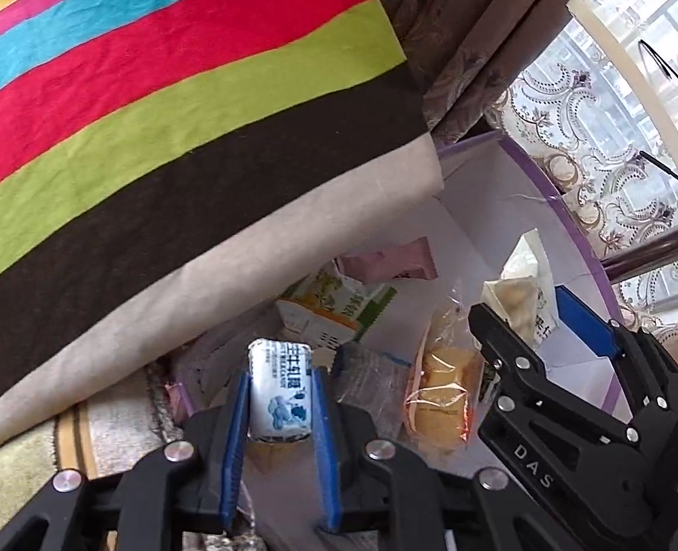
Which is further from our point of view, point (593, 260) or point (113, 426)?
point (593, 260)

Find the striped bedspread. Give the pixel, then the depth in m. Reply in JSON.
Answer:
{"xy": [103, 103], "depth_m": 0.137}

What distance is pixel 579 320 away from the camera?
18.6 centimetres

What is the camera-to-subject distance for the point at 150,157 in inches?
5.47

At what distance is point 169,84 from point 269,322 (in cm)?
16.9

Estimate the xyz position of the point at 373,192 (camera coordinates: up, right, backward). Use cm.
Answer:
(3.9, 1.7, -17.1)

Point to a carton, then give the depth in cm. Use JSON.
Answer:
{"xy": [332, 308], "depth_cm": 26.4}

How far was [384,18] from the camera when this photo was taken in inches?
7.04

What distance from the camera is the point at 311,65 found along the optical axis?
7.17 inches

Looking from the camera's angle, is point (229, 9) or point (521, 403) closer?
point (521, 403)

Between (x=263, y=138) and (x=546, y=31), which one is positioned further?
(x=546, y=31)

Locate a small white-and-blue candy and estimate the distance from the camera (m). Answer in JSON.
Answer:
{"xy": [281, 396], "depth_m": 0.111}

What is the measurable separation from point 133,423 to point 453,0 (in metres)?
0.765

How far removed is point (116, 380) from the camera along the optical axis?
0.385 ft

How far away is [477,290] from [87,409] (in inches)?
13.26

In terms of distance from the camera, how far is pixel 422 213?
1.161 ft

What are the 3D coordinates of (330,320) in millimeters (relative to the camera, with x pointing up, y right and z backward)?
(-31, -6, -260)

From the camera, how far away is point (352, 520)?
0.212 feet

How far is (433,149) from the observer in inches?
7.59

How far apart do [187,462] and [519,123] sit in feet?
3.643
